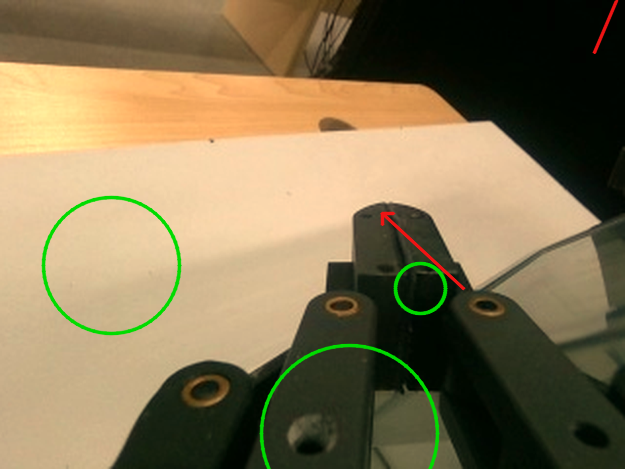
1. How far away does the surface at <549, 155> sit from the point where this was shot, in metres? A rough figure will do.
I'd say 0.94 meters.
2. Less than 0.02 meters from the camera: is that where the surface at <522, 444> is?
no
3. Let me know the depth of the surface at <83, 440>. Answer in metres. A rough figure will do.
0.14 meters from the camera.
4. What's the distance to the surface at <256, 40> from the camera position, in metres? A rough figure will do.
Approximately 1.85 meters.
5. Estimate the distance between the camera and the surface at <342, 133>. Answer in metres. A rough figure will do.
I'd say 0.34 meters.
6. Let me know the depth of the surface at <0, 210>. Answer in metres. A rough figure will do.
Maybe 0.18 meters.
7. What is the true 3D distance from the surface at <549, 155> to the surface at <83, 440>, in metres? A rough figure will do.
Looks like 1.04 meters.
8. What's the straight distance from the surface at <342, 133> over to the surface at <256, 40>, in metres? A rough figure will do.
About 1.71 meters.
